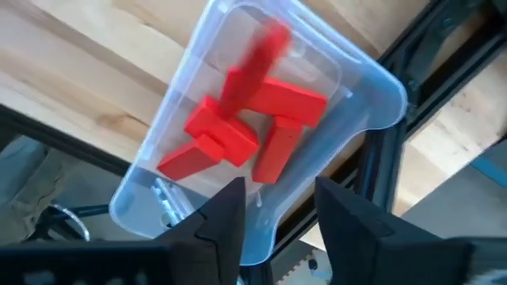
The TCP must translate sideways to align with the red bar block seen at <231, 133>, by 3.2 cm to the left.
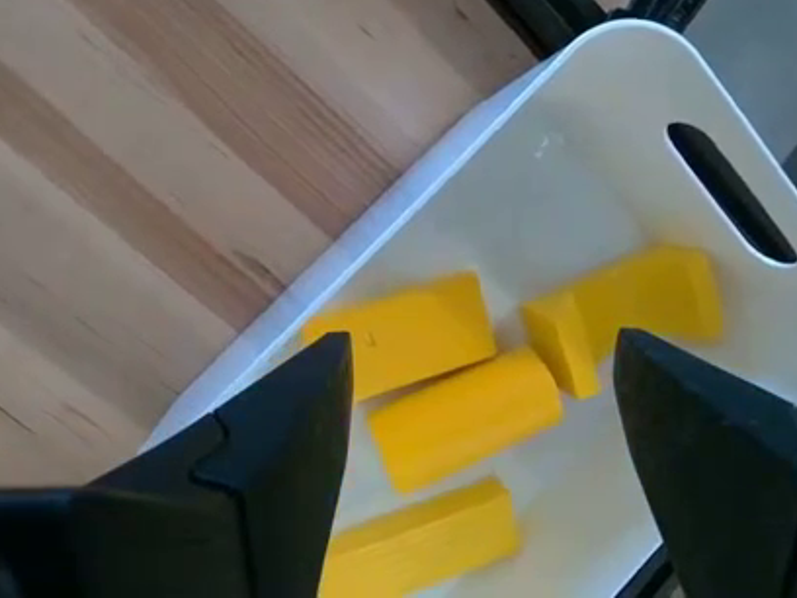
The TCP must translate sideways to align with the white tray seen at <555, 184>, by 3.6 cm to the right.
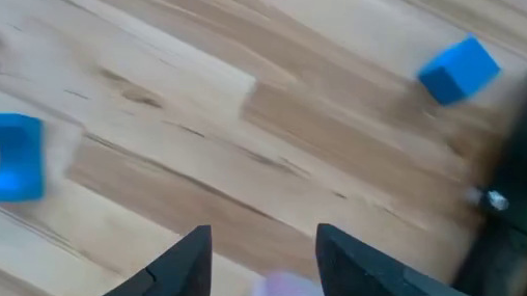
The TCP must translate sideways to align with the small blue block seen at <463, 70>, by 14.2 cm to the right.
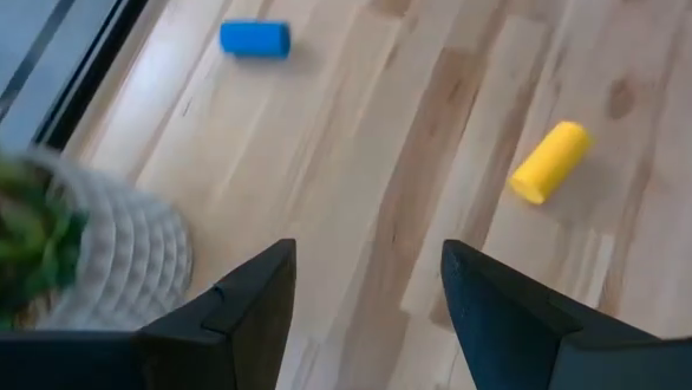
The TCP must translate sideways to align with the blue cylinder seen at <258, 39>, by 8.7 cm to the left.
